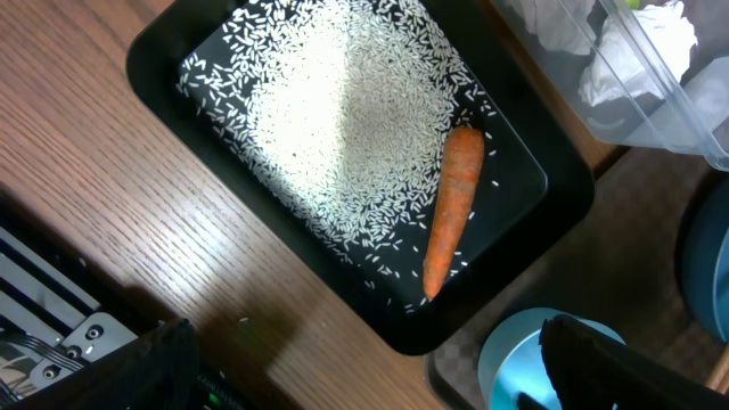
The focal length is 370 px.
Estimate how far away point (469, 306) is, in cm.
27.4
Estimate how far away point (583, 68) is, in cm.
23.6
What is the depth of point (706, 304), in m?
0.29
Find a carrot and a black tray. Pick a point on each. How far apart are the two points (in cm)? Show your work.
Carrot: at (459, 170), depth ≈ 25.4 cm
Black tray: at (527, 211), depth ≈ 29.6 cm
Offset across the image ≈ 7.2 cm
Depth offset = 29.6 − 25.4 = 4.2 cm
Straight-line distance = √(offset across the image² + depth offset²) = √(7.2² + 4.2²) = 8.3 cm
